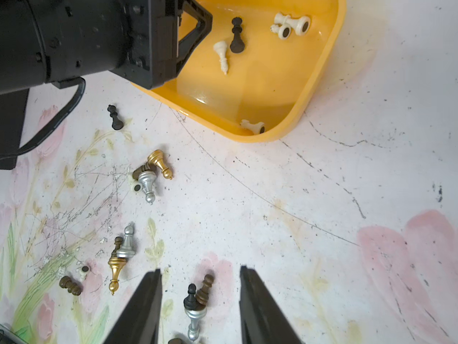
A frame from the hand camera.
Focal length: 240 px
**Question:** Relative to the hand, does the silver pawn at pixel (x=124, y=253) fall on the left or right?
**Answer:** Left.

**Question:** Estimate how much forward motion is left before the fingertips draw level with the silver pawn at pixel (x=124, y=253).
**Answer:** 172 mm.

